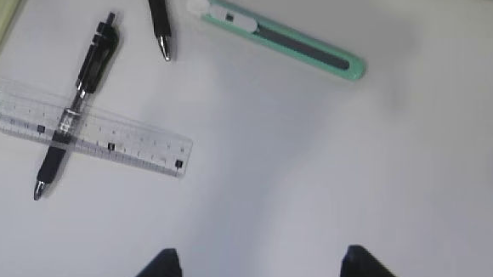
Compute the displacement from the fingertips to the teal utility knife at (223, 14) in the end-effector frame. It needs 2.0 centimeters to the left, 5.3 centimeters up and 20.8 centimeters forward.
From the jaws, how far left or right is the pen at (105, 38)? Estimate: 10.2 centimeters to the left.
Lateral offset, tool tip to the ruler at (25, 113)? About 16.9 centimeters to the left.
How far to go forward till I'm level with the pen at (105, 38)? Around 21.0 centimeters to go.
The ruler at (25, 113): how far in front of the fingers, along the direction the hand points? The ruler at (25, 113) is 20.8 centimeters ahead.
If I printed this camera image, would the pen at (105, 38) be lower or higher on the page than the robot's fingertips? In the camera image, the pen at (105, 38) appears higher than the robot's fingertips.
